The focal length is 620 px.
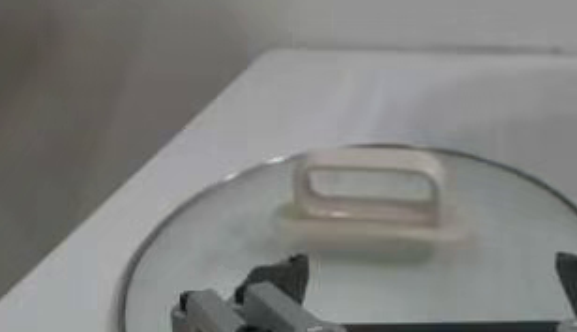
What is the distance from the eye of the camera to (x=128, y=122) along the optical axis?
2.951 feet

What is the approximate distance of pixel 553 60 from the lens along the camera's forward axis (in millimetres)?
655

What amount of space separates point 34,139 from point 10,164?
66 mm

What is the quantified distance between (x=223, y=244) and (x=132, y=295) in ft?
0.204

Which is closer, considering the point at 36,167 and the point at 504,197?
the point at 504,197

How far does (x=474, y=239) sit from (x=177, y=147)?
276 mm

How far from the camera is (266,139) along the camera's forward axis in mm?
545

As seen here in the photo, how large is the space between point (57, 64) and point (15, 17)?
7.7 centimetres

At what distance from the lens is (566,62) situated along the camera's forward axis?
0.646 meters

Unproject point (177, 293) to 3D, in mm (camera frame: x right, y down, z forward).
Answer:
(-60, 71, 369)

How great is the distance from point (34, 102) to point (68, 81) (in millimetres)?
67

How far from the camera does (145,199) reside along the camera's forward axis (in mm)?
473

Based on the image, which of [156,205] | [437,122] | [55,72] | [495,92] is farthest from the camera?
[55,72]

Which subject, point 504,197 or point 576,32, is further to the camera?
point 576,32

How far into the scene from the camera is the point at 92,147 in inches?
36.84

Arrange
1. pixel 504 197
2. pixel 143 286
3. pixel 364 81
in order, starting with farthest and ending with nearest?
pixel 364 81, pixel 504 197, pixel 143 286

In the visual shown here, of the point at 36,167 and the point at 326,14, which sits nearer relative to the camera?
the point at 326,14

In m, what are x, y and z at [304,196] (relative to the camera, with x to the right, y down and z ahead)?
(0.011, 0.017, 0.369)

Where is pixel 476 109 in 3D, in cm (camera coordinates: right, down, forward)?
(17.6, -5.2, 55.5)

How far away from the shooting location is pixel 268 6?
761 millimetres

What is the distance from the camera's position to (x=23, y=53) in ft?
2.940

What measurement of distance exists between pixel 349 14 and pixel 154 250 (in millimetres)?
429

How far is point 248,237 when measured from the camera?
0.411 m
